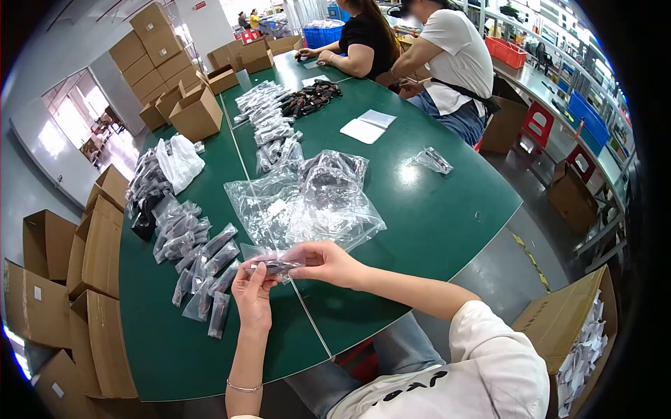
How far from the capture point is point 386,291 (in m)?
0.29

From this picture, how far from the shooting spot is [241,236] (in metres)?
0.48

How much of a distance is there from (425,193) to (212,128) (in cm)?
75.5

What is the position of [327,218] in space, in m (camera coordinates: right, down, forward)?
(0.027, 0.008, 0.450)

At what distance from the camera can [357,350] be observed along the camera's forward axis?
0.92 m

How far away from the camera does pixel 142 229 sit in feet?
1.75

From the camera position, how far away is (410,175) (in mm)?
464

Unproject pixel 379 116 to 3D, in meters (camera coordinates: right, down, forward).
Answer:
(0.199, -0.301, 0.587)

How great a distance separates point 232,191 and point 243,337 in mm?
333

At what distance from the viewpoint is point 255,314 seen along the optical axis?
302 mm

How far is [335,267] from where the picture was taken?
31.0cm

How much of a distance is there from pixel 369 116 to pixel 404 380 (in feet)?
2.37

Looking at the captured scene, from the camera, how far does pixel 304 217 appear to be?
0.47 meters

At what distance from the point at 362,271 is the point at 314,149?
38.1 cm

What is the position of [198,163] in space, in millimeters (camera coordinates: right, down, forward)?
(-375, -166, 606)

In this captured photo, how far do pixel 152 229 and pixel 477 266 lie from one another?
1.52 meters

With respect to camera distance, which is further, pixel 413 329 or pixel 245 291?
pixel 413 329

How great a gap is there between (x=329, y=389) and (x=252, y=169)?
62.7 cm

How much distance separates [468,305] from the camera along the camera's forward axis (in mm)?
257
